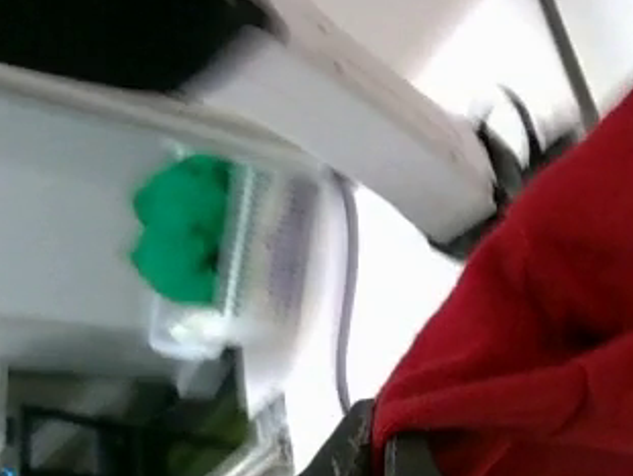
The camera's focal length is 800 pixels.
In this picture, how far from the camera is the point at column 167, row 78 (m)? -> About 0.358 m
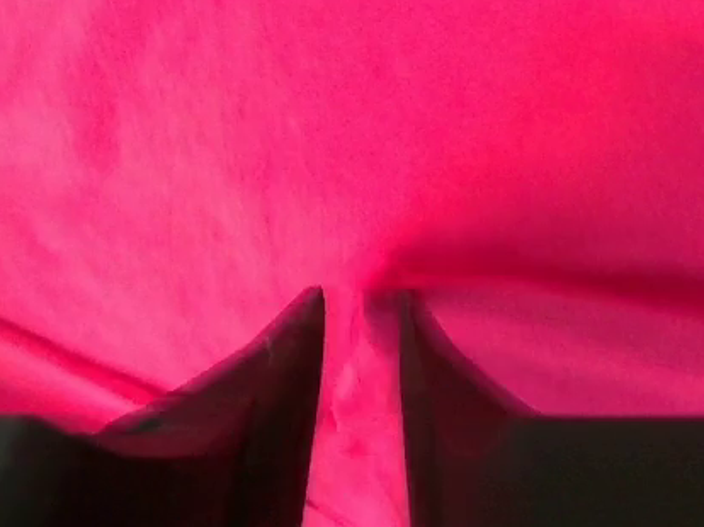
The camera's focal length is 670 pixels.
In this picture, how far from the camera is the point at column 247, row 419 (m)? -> About 0.102 m
